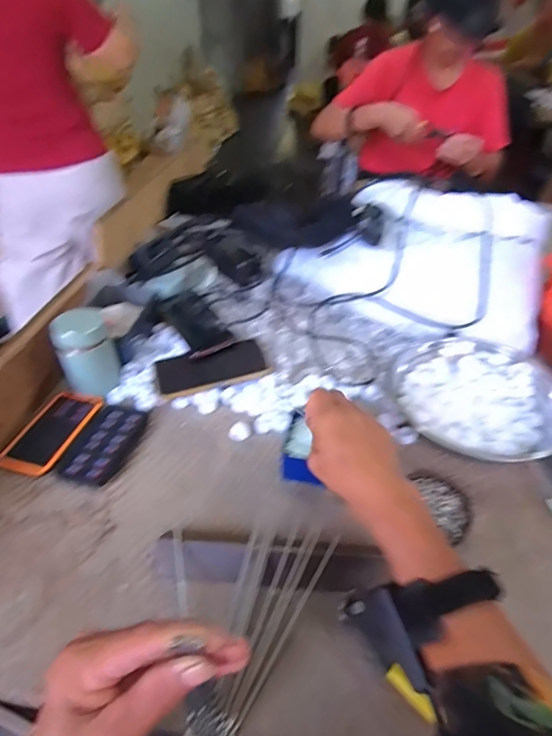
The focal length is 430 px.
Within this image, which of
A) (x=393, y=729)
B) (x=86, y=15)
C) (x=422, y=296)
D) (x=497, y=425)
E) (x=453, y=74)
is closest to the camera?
(x=393, y=729)

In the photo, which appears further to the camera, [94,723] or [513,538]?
[513,538]

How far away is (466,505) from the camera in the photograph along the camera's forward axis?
0.483 meters

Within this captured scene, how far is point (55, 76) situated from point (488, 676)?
155.8cm

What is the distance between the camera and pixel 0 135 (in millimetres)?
1221

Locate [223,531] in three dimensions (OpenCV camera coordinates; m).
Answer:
(-0.057, 0.176, 0.470)

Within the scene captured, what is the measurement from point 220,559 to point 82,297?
0.463 meters

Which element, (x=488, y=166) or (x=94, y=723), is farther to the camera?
(x=488, y=166)

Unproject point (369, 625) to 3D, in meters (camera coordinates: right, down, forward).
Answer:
(0.083, 0.228, 0.386)

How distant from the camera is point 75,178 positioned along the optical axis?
4.286 ft

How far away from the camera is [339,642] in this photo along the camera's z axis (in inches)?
15.40

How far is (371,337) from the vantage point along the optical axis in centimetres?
69.7

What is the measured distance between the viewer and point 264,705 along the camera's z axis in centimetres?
35.7

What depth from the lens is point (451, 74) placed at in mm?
1269

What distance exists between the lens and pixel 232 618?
393mm

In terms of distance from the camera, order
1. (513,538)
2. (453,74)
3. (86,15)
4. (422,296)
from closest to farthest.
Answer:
1. (513,538)
2. (422,296)
3. (86,15)
4. (453,74)

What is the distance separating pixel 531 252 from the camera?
70.3 cm

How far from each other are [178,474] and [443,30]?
1.366m

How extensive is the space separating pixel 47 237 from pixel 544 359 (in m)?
1.402

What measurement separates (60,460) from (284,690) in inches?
13.88

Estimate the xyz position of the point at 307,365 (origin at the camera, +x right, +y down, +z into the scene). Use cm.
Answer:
(4.8, -0.5, 66.0)

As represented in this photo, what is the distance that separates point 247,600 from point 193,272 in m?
0.579

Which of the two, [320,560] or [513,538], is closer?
[320,560]
